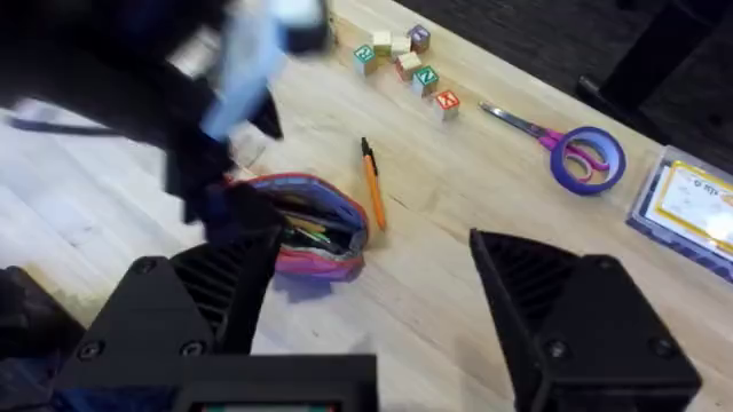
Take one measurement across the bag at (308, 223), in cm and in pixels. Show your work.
True span ≈ 12.3 cm
Endpoints: (308, 174), (308, 276)
Apparent span = 276 - 174 = 102 px
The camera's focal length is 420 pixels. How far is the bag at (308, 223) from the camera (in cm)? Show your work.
Distance = focal length × true span / apparent span = 420 × 12.3 / 102 = 50.6 cm
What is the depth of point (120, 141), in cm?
63.9
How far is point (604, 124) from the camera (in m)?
0.645
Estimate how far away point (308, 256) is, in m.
0.490
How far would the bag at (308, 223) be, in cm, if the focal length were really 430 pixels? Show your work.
Distance = focal length × true span / apparent span = 430 × 12.3 / 102 = 51.9 cm
